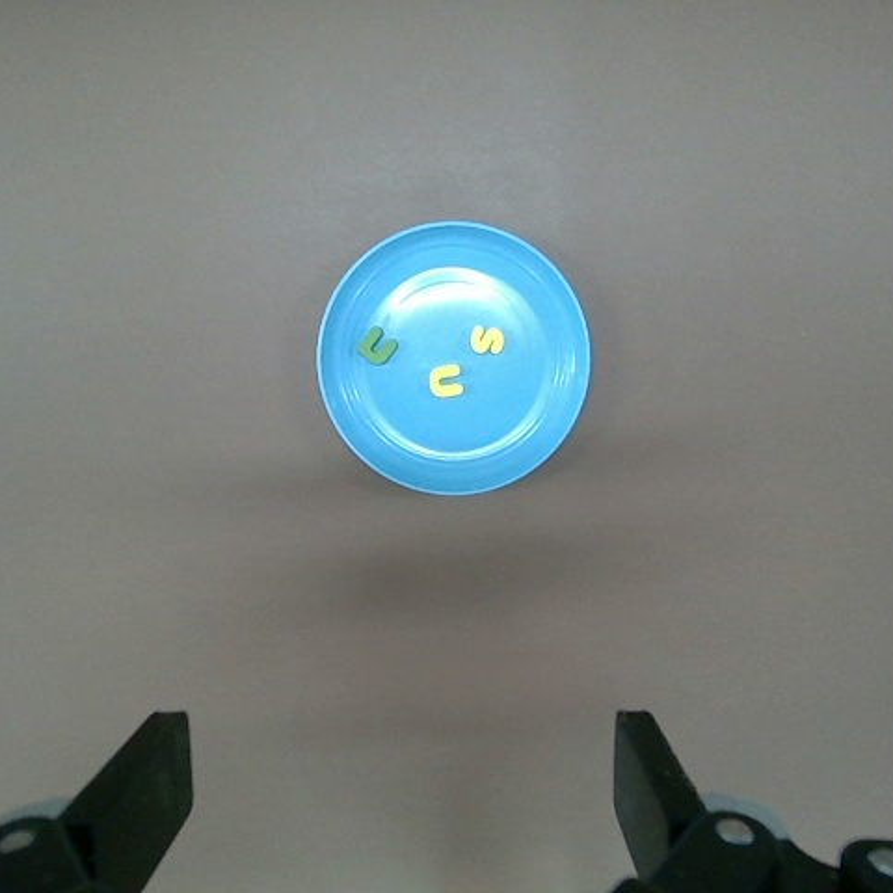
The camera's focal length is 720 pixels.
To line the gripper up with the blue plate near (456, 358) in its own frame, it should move 1 in to the right and 4 in up.
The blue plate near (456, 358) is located 16 in from the end effector's fingertips.
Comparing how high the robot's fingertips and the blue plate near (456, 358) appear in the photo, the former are lower.
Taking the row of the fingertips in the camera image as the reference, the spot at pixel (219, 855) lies below it.
